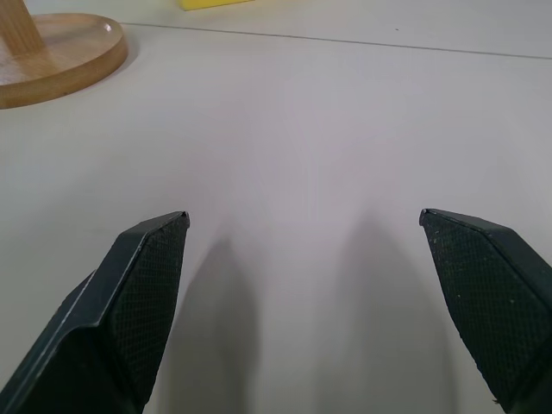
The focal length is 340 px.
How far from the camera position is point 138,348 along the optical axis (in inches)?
2.54

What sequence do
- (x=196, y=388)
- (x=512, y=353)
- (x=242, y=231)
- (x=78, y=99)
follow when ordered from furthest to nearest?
(x=78, y=99) > (x=242, y=231) > (x=196, y=388) > (x=512, y=353)

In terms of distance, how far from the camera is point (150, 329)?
70 millimetres

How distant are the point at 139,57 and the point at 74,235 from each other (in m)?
0.171

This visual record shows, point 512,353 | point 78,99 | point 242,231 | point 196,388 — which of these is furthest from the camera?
point 78,99

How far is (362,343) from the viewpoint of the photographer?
3.88 inches

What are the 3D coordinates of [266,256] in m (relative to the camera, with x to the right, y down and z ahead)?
(-0.002, 0.018, 0.120)

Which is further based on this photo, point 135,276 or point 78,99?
point 78,99

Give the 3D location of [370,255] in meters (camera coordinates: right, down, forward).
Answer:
(0.035, 0.017, 0.119)

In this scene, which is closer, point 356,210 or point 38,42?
point 356,210

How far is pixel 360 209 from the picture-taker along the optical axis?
0.135 m

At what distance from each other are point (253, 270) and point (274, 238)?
0.016m

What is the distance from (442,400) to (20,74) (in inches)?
10.18

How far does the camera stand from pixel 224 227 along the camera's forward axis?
12.9 centimetres

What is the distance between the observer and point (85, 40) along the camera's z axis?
233 millimetres

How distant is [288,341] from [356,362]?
0.066ft

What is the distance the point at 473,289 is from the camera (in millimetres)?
75

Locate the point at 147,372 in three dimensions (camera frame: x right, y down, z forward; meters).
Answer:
(-0.025, 0.033, 0.068)

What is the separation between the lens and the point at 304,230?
128 mm

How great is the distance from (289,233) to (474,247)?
0.213 feet

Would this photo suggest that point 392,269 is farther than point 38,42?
No

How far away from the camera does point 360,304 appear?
0.107 m

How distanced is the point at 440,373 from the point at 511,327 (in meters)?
0.037
